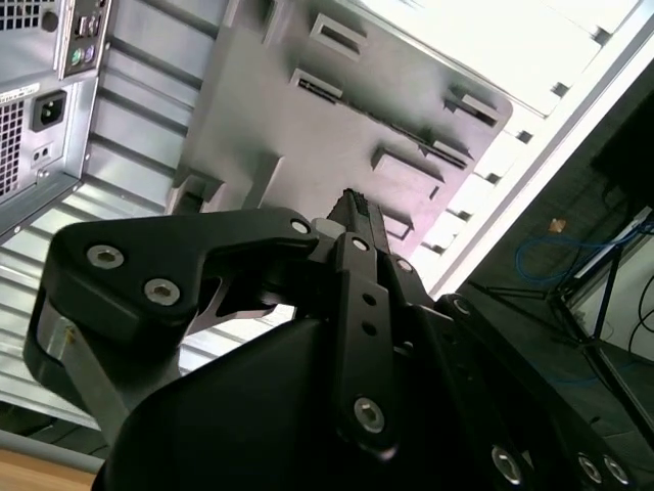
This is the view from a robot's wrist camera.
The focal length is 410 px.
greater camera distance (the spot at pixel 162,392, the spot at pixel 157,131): The spot at pixel 157,131.
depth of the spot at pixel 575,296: 50.4 inches.
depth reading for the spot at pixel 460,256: 14.9 inches.
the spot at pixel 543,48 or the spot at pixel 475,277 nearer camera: The spot at pixel 543,48.
